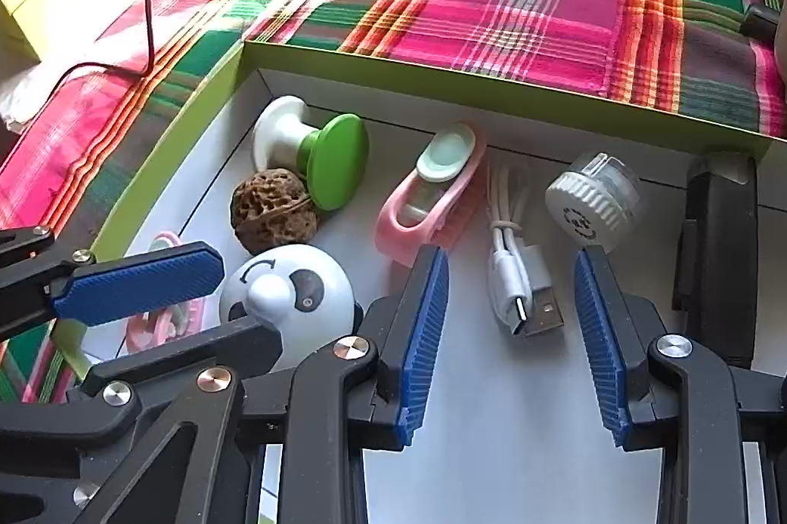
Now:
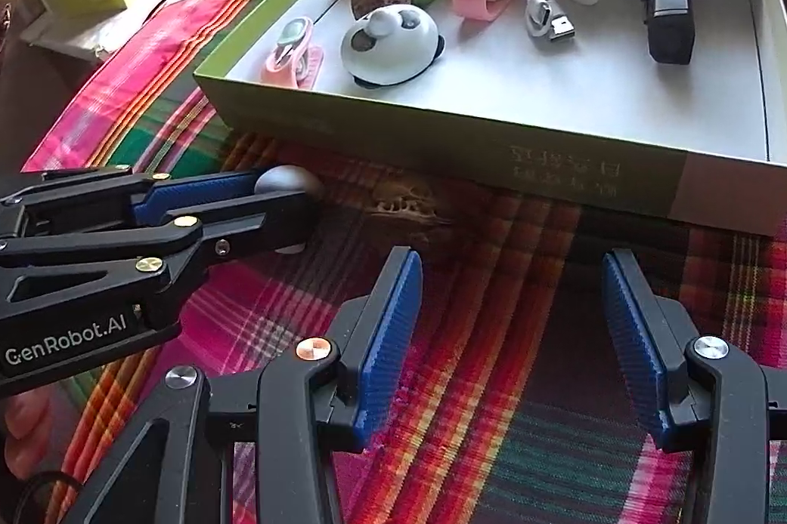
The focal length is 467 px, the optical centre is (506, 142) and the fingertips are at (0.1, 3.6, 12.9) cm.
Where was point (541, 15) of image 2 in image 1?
[514, 312]
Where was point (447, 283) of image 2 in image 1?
out of view
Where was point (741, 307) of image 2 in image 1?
out of view
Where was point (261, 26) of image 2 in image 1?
[127, 229]
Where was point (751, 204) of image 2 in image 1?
out of view
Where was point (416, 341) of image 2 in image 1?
out of view
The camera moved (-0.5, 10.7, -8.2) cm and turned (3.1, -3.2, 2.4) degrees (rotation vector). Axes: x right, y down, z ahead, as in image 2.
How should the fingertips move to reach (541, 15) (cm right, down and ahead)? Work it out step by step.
In image 1: (514, 312)
Lens distortion: small
Corrected for the turn = (514, 312) rotated by (-3.1, 3.2, -2.4) degrees = (548, 341)
Parallax in y = 341 - 15 = 326 px
Pixels from centre = 341 - 142 = 199 px
Depth = (focal length · move down - pixels from centre · move ahead) / parallax = (467 · 10.7 - 199 · (-8.2)) / 326 = (4996.9 - (-1631.8)) / 326 = 6628.7 / 326 = 20.3 cm
Right of the camera ≈ 1.6 cm
Down from the camera ≈ -5.7 cm
From the fingertips = (right, down, depth) - fingertips = (1.6, -5.7, 20.3) - (0.1, 3.6, 12.9) = (1.5, -9.3, 7.4) cm
Would the fingertips close on that exact spot? no
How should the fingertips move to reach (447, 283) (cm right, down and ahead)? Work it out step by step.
In image 1: out of view, so can't triangulate
Estimated depth ≈ 13.9 cm
Right of the camera ≈ -1.8 cm
Down from the camera ≈ 4.4 cm
From the fingertips = (right, down, depth) - fingertips = (-1.8, 4.4, 13.9) - (0.1, 3.6, 12.9) = (-1.9, 0.8, 1.0) cm
Would the fingertips close on that exact spot? maybe
